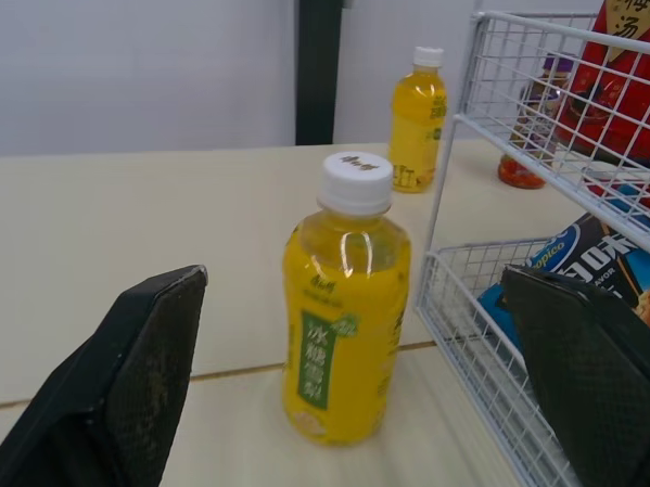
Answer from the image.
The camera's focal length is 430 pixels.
From where the camera sits, does the point at (344, 73) lie nearer than the bottle @ (344, 302)?
1: Yes
2: No
Answer: 2
Find the distance between the point at (390, 471) and the camera.
1: 362 mm
2: 232 mm
Answer: 2
Of the two, the point at (461, 398) and the point at (418, 476), which one is farther back?
1: the point at (461, 398)
2: the point at (418, 476)
Answer: 1
What's the distance from my viewpoint to the point at (297, 471)?
1: 374 mm
2: 228 mm
Answer: 2
what depth is the point at (335, 470) at
1: 113 mm
2: 229 mm
Answer: 2
The point at (307, 412) — depth?
1: 120 mm
2: 222 mm
Answer: 2
